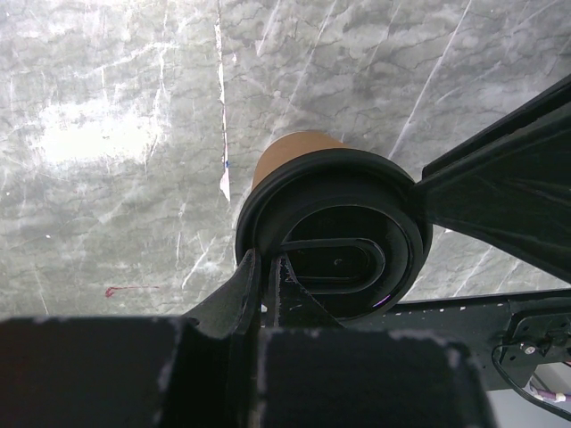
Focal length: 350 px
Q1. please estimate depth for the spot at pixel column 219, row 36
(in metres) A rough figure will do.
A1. Around 0.20 metres.

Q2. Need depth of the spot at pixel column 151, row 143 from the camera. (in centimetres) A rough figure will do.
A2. 22 centimetres from the camera.

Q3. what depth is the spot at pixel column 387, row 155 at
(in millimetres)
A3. It's 241 millimetres away.

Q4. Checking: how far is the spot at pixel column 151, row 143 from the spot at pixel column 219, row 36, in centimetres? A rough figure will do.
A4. That's roughly 8 centimetres.

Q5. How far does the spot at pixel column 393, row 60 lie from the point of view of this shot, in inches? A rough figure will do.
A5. Maybe 8 inches.

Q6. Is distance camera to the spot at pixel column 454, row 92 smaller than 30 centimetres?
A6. yes

